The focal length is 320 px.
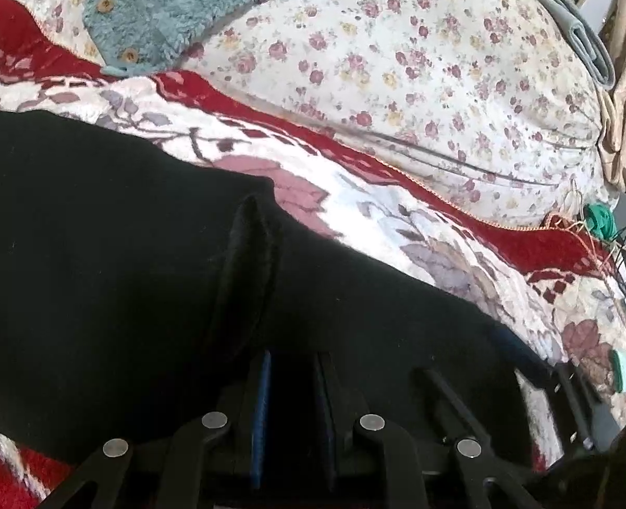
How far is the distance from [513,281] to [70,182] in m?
0.46

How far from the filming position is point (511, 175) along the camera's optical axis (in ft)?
1.68

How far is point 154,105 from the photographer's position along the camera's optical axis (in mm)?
253

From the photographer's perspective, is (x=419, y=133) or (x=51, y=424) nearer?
(x=51, y=424)

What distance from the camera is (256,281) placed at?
0.13 meters

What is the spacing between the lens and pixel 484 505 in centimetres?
4.4

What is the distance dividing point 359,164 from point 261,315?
0.990 feet

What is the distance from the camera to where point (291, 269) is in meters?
0.14

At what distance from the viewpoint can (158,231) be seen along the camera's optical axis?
122mm

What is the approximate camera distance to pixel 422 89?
0.45 metres

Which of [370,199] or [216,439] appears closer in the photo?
[216,439]

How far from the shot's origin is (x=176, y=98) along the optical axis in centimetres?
29.9

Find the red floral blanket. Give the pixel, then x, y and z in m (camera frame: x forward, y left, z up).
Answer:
[422, 227], at (0.304, -0.107, 0.028)

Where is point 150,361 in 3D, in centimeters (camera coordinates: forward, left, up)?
(9.7, 5.6, -3.6)

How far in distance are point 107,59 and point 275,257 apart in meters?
0.45

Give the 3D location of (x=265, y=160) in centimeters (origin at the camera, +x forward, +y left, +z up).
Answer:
(25.5, 3.8, 7.7)

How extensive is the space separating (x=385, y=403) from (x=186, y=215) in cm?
11.6

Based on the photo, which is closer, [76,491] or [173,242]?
[76,491]
